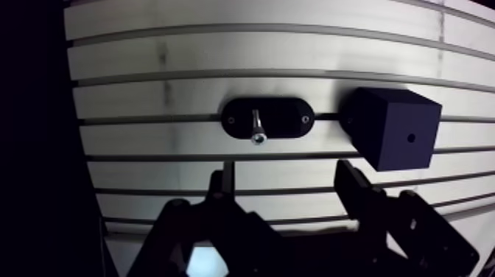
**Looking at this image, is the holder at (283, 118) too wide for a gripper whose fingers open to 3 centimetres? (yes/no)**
Yes

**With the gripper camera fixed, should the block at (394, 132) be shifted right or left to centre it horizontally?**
Left

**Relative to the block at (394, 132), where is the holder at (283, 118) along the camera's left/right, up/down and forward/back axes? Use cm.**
Left by 10.6 centimetres, up by 1.7 centimetres, forward by 5.3 centimetres

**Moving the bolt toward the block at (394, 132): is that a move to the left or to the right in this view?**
Right

